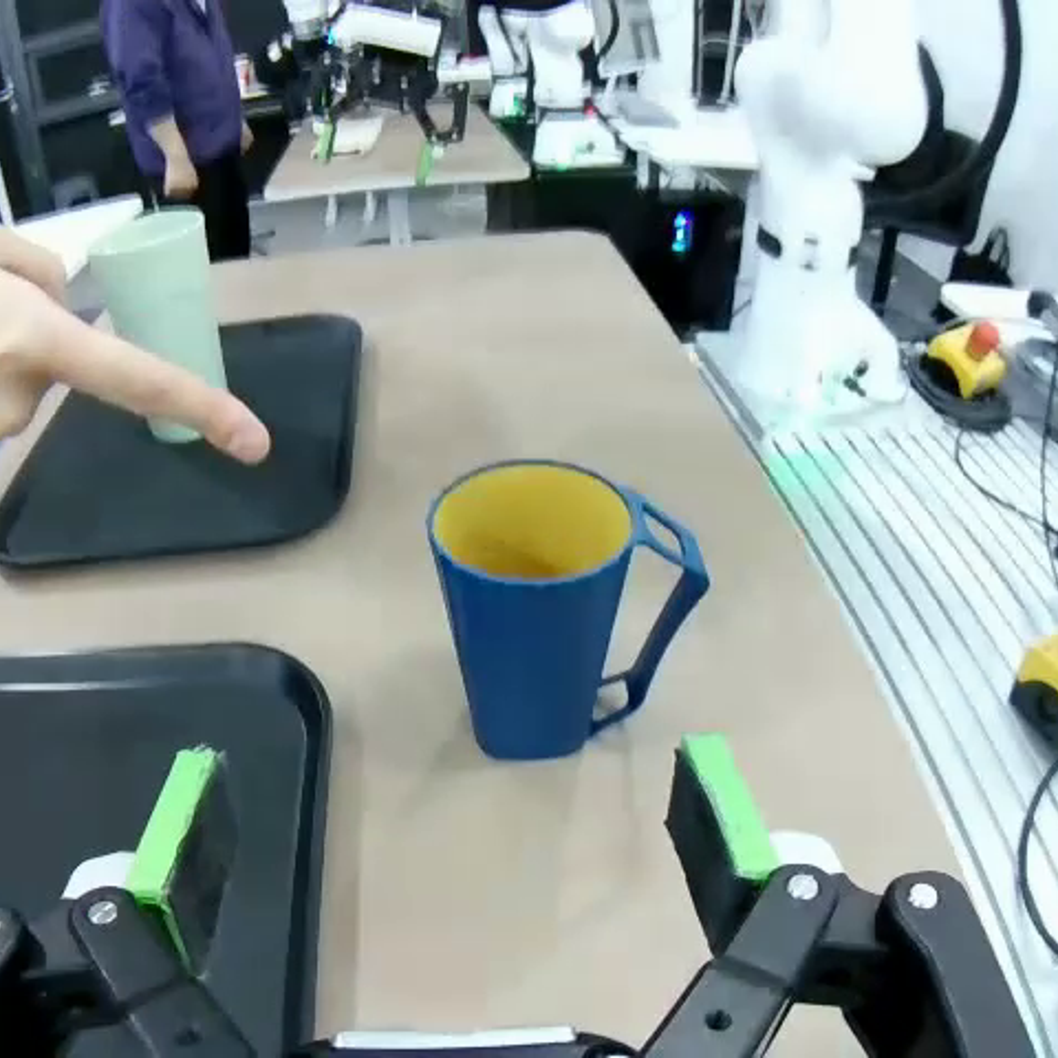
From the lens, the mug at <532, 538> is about 34 centimetres away.
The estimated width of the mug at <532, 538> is 10 centimetres.
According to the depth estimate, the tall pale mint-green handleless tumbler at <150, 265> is 49 centimetres from the camera.
